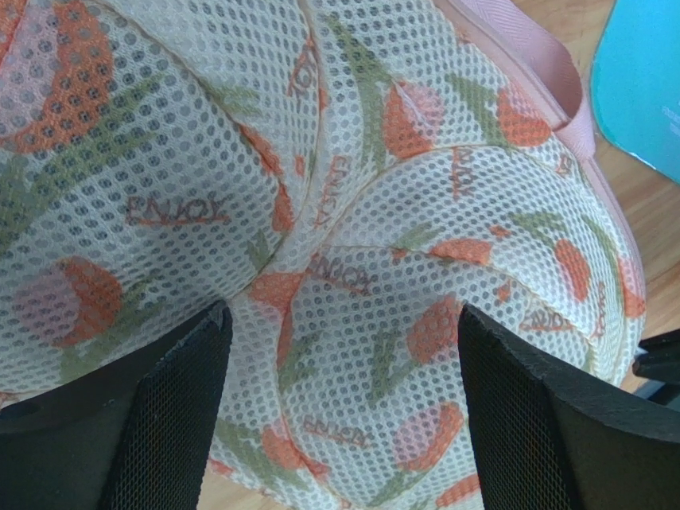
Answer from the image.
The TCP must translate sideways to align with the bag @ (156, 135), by 4 cm left.
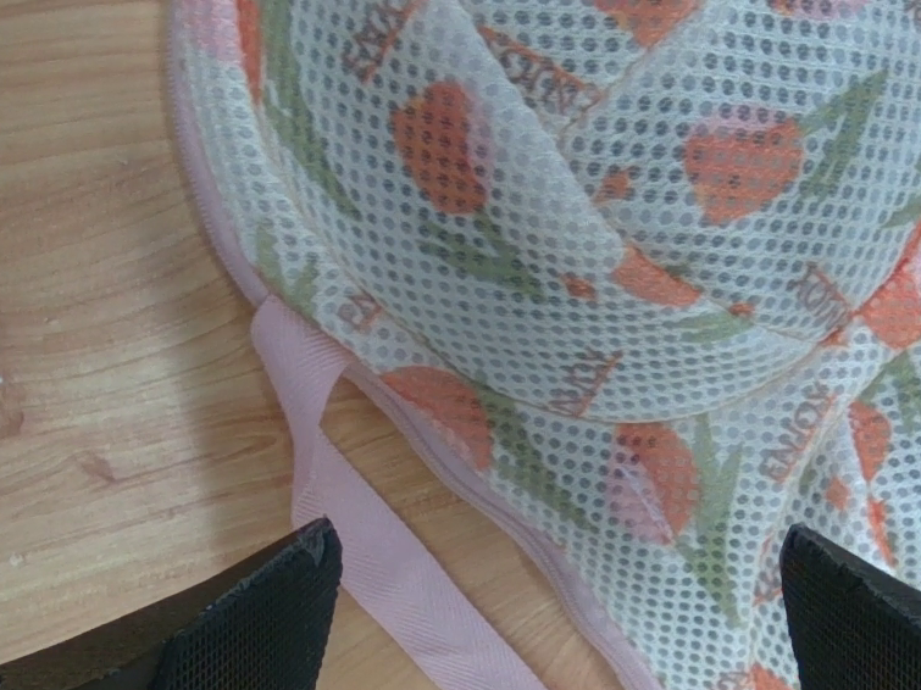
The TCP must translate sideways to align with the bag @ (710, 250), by 3 cm right.
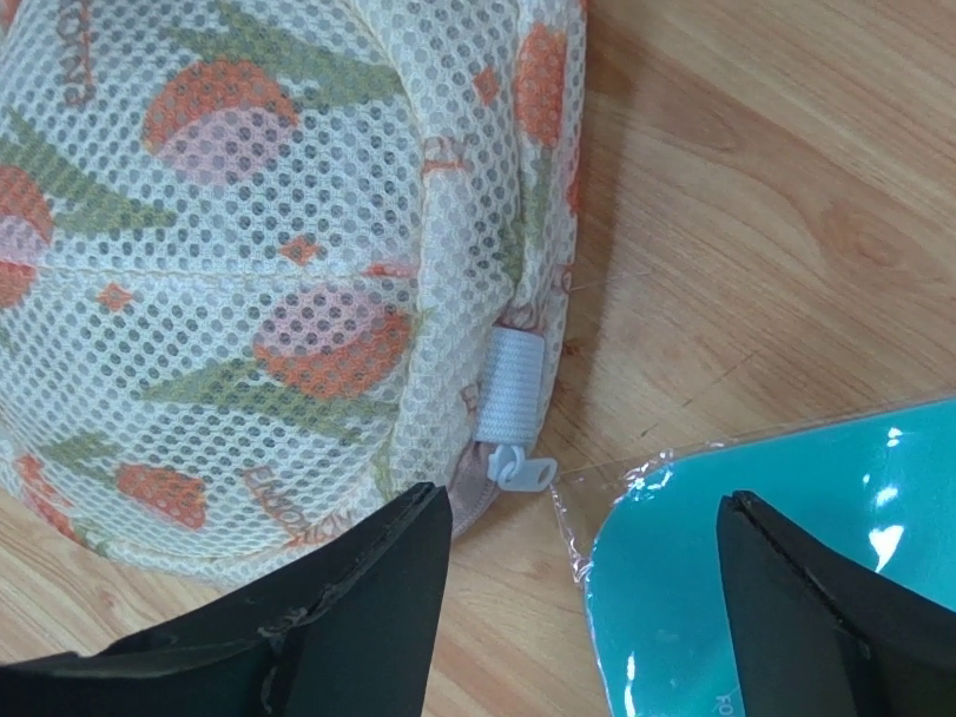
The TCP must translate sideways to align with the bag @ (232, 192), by 6 cm left.
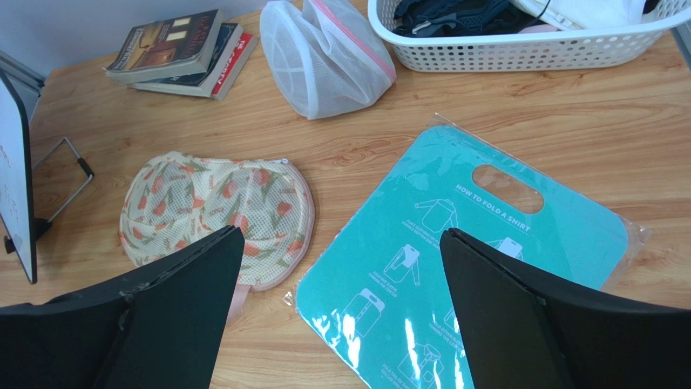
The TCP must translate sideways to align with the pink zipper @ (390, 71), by 6 cm right.
